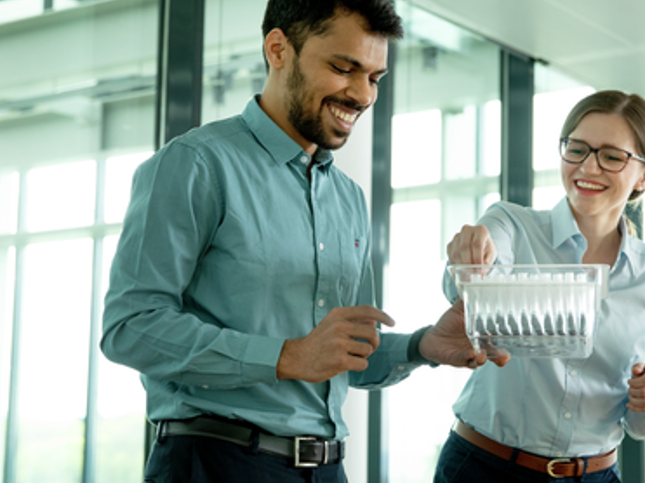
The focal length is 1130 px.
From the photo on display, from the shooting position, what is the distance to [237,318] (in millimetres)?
1780

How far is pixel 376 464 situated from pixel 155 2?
2.12 metres

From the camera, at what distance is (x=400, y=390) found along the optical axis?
486 centimetres

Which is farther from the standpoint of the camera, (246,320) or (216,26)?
(216,26)

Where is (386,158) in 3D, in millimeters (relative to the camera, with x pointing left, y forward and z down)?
(-280, 4912, -358)

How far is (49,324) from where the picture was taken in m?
3.55

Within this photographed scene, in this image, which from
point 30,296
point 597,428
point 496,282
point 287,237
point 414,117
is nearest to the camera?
point 496,282

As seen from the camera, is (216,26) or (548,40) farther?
(548,40)

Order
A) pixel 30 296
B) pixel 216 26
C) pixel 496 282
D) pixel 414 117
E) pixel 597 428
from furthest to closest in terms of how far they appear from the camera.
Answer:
pixel 414 117 > pixel 216 26 > pixel 30 296 > pixel 597 428 > pixel 496 282

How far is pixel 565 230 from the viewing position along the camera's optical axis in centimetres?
236

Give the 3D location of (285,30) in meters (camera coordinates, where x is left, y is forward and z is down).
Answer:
(0.06, 1.96, -0.36)

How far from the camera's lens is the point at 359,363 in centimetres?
159

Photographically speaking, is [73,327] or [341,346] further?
[73,327]

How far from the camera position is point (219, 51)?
4.12 metres

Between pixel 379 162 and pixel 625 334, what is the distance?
2656mm

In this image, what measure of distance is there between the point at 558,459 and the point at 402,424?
2.72 meters

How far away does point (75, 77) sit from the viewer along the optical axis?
3706 mm

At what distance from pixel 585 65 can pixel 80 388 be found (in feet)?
11.1

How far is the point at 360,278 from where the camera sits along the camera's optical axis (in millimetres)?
2019

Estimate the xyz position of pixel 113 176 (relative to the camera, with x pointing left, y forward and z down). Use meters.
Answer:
(0.69, 3.79, -0.22)

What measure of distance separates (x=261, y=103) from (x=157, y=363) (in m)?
0.55

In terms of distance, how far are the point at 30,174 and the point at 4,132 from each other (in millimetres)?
158

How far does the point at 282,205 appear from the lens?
188 cm
